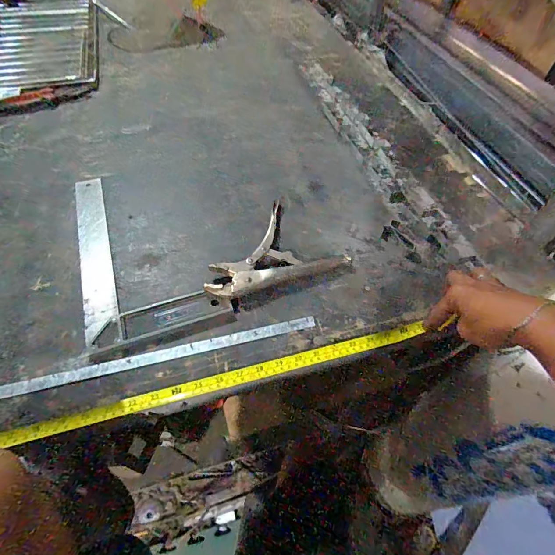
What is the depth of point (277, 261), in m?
0.51
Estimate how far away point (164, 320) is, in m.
0.44
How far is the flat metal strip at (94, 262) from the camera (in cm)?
51.5
